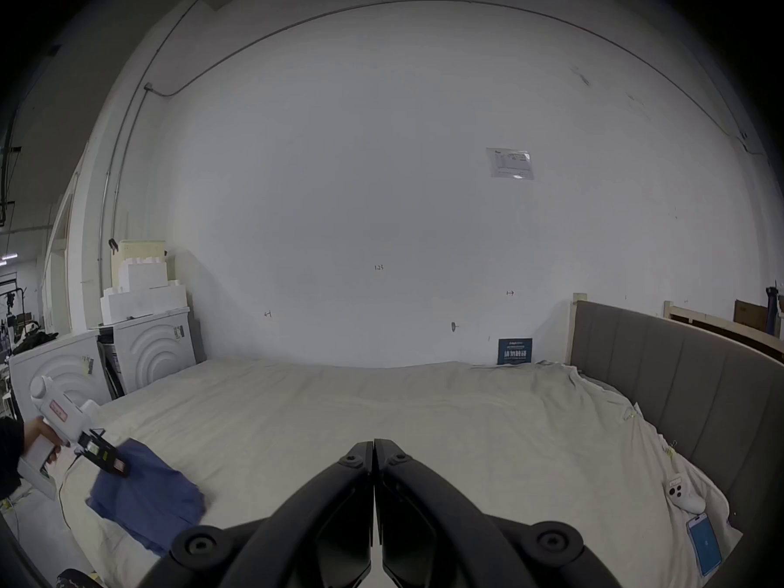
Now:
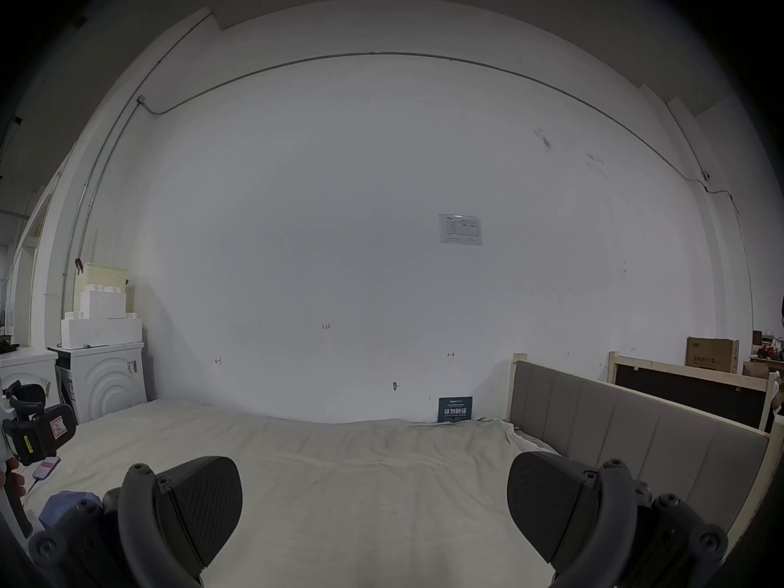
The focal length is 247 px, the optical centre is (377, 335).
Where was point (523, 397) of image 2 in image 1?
[585, 338]
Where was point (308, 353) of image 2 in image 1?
[361, 296]
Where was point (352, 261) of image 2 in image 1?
[401, 199]
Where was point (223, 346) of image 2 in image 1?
[271, 298]
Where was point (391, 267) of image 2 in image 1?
[442, 203]
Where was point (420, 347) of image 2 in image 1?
[478, 285]
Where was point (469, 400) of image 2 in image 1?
[529, 342]
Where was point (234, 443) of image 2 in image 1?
[289, 392]
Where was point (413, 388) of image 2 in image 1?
[472, 329]
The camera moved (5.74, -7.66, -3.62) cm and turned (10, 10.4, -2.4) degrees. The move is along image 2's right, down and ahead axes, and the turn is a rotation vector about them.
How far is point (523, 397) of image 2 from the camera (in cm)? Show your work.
Same point in image 1: (585, 338)
Lens distortion: too large to triangulate
Estimated depth: about 94.4 cm
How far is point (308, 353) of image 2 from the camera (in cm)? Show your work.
Same point in image 1: (361, 296)
Lens distortion: small
With the camera's turn undone = (361, 296) rotated by (-10, -10.4, 2.4) degrees = (316, 337)
Disparity in y = 337 - 353 = -16 px
Pixels from centre = 337 - 335 = 2 px
Depth = (focal length * move down - pixels from centre * move ahead) / disparity = (247 * (-7.66) - 2 * (-3.62)) / (-16) = (-1892.02 - (-7.24)) / (-16) = -1884.78 / (-16) = 117.8 cm
